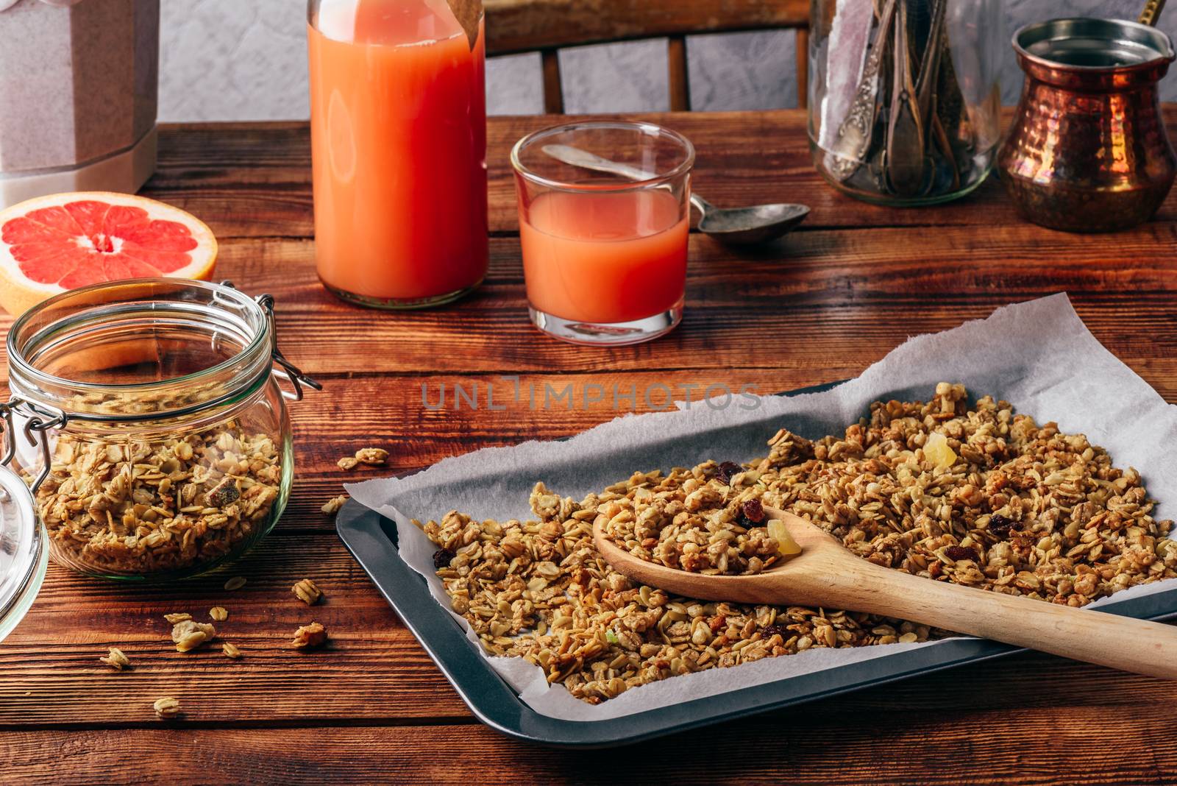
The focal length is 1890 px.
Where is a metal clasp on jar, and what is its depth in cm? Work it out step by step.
Pixel: (278, 355)
Opposite edges: (231, 281), (303, 397)
Span in pixels = sqrt((303 - 231)^2 + (397 - 281)^2) = 137 px
True span: about 5.0 cm
Depth = focal length * true span / span in pixels = 1890 * 5.0 / 137 = 69.0 cm
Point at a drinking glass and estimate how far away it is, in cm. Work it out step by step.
Pixel: (605, 231)
Opposite edges: (605, 123), (605, 344)
Span in pixels = 344 - 123 = 221 px
True span: about 9.3 cm
Depth = focal length * true span / span in pixels = 1890 * 9.3 / 221 = 79.5 cm
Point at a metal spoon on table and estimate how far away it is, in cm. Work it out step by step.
Pixel: (710, 213)
Opposite edges: (545, 147), (786, 232)
Span in pixels = sqrt((786 - 545)^2 + (232 - 147)^2) = 256 px
True span: about 11.9 cm
Depth = focal length * true span / span in pixels = 1890 * 11.9 / 256 = 87.9 cm
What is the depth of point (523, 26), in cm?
103.6
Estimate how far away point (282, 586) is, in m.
0.667
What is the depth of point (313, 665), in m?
0.636
